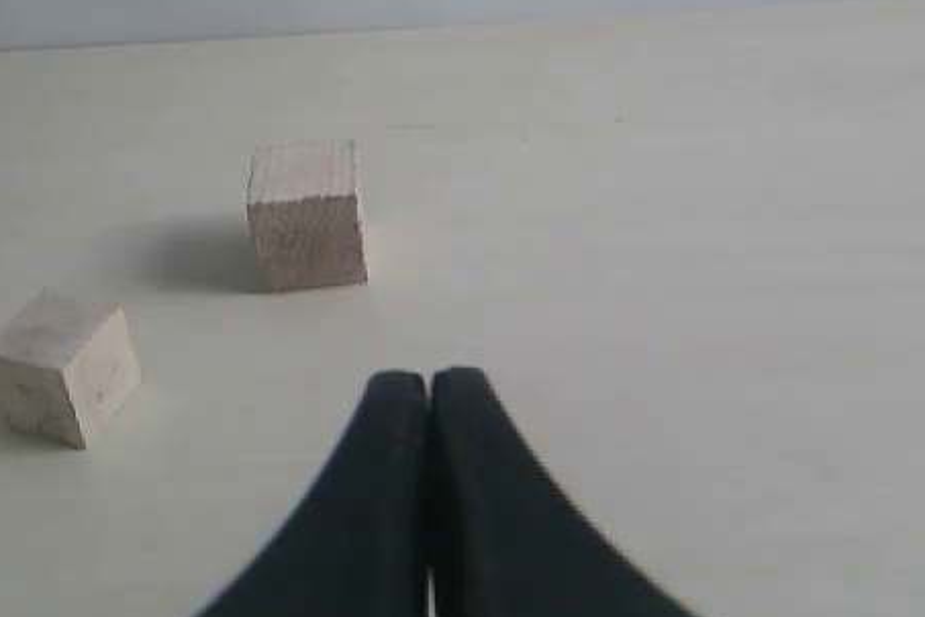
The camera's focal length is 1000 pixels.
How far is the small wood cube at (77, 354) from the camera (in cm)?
39.2
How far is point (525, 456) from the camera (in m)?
0.094
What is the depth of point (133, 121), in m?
0.625
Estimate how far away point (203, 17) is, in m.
0.717
